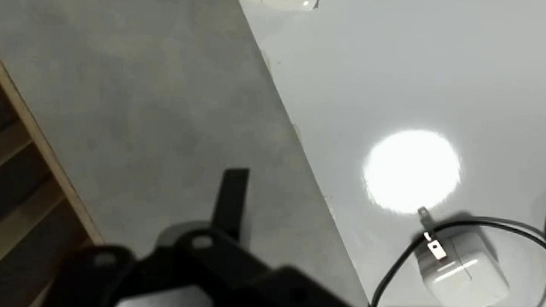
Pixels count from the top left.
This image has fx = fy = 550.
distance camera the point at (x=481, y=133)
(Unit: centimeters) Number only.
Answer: 33.1
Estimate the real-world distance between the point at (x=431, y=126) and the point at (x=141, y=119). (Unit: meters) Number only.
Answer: 0.185
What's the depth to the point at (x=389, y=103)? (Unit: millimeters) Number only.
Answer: 328
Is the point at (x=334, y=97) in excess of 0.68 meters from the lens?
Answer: no
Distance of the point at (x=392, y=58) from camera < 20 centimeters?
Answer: no
